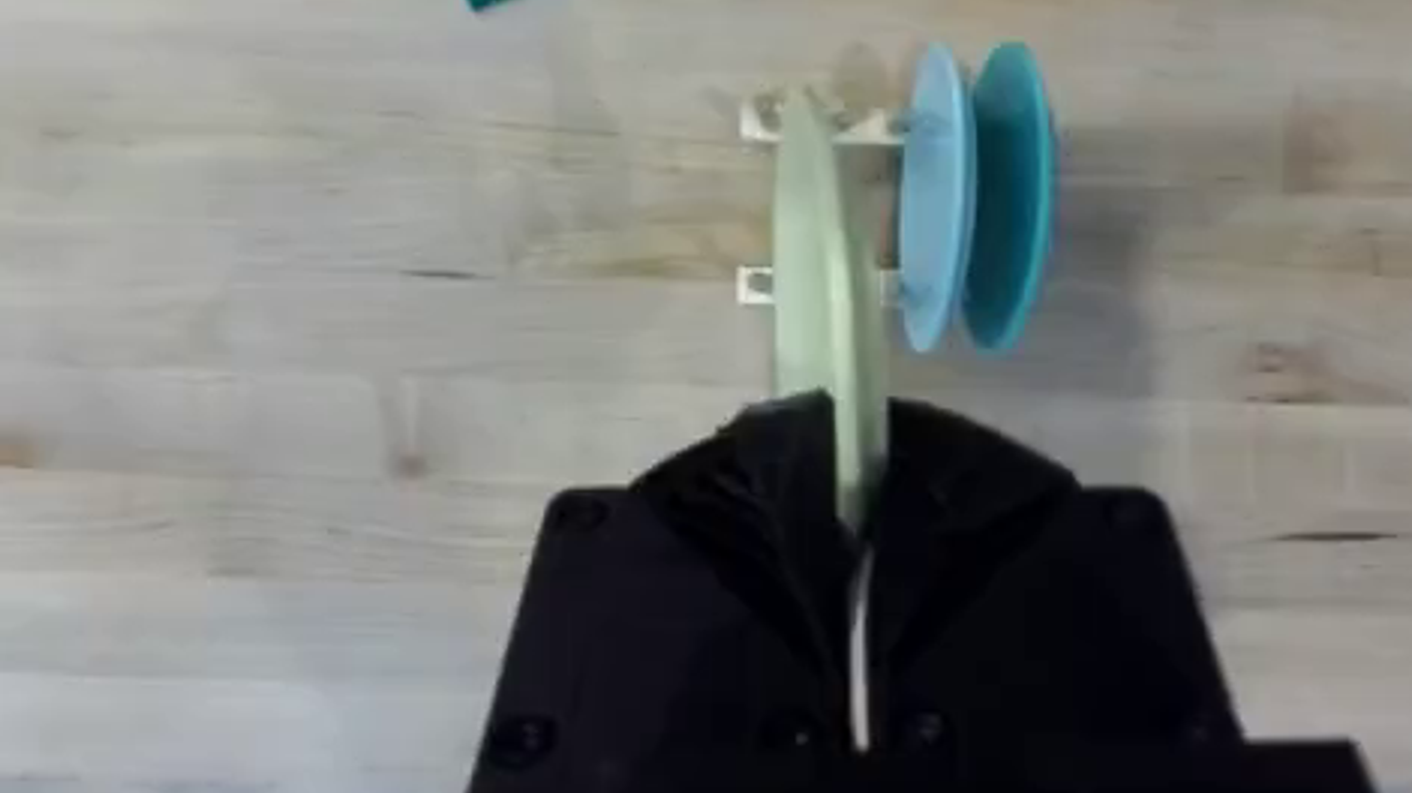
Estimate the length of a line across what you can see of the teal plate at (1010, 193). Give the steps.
True span ≈ 10.5 cm
Opposite edges: (1004, 348), (1021, 45)
Apparent span = sqrt((1021 - 1004)^2 + (348 - 45)^2) = 303 px
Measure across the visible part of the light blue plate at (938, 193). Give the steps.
True span ≈ 10.8 cm
Opposite edges: (937, 46), (937, 343)
Apparent span = 343 - 46 = 297 px
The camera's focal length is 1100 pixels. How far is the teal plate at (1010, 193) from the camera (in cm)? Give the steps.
Depth = focal length * true span / apparent span = 1100 * 10.5 / 303 = 38.1 cm
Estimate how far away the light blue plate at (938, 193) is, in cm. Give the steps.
Depth = focal length * true span / apparent span = 1100 * 10.8 / 297 = 40.0 cm
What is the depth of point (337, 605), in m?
0.48
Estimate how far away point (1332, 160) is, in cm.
47.2
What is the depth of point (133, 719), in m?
0.48
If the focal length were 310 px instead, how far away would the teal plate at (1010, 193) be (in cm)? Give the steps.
Depth = focal length * true span / apparent span = 310 * 10.5 / 303 = 10.7 cm
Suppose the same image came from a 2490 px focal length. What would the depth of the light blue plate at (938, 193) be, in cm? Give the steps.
Depth = focal length * true span / apparent span = 2490 * 10.8 / 297 = 90.5 cm
